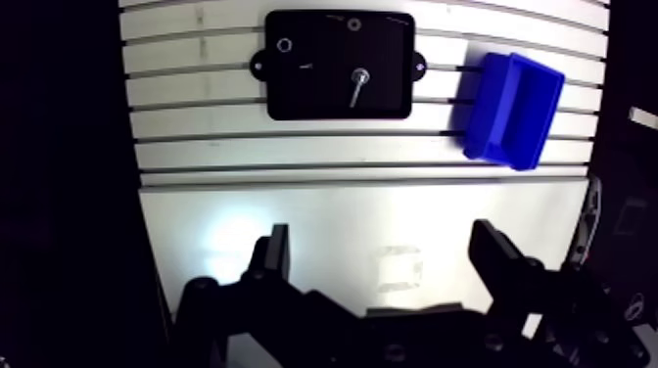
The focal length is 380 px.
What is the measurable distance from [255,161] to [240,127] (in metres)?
0.06

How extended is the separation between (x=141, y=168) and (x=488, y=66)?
21.54 inches

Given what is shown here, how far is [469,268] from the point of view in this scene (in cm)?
63.6

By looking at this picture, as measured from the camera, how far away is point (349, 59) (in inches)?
19.18

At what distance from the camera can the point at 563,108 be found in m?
0.53

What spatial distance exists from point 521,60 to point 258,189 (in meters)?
0.42

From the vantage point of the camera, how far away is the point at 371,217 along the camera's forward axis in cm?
58.3

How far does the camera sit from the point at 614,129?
1561 mm

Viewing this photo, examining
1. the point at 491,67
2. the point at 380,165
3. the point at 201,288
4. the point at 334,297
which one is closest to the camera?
the point at 201,288

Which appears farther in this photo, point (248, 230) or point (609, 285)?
point (609, 285)

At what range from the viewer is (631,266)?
6.620 feet

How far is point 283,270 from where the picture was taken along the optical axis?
14.4 cm

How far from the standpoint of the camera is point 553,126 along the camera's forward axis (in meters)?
0.54

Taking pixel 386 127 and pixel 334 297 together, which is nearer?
pixel 386 127

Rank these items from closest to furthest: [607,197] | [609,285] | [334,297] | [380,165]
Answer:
[380,165], [334,297], [607,197], [609,285]

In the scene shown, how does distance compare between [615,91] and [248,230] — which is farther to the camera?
[615,91]

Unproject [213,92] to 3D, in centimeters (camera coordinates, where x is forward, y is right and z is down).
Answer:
(50.1, -14.1, -13.3)

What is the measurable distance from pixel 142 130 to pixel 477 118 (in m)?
0.50

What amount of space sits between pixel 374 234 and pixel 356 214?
0.05 meters

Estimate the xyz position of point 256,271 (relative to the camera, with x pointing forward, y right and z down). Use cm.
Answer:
(12.5, -2.0, 2.9)

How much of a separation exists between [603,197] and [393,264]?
1929 mm

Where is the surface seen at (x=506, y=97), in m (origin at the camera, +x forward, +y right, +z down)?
(0.520, 0.299, -0.141)

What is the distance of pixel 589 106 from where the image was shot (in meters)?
0.53
